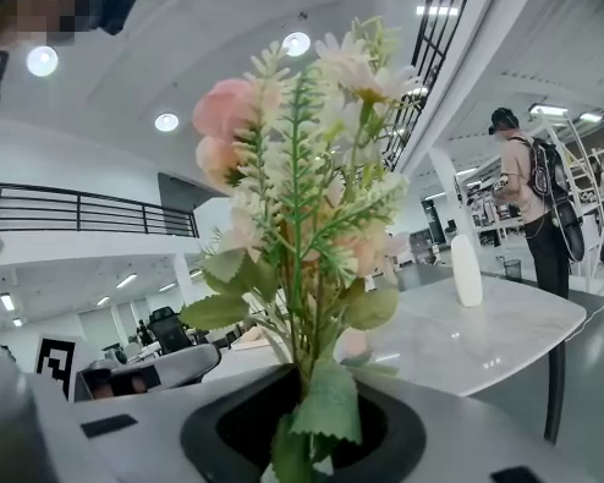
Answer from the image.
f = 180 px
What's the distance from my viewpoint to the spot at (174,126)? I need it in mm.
about 3159 millimeters
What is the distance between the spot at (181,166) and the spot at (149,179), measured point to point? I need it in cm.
about 95.3 centimeters
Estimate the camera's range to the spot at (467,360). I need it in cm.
about 20.2 centimeters
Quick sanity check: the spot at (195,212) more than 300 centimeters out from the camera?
yes
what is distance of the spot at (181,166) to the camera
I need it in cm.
about 448.1 centimeters
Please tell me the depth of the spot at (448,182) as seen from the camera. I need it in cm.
about 240.2 centimeters
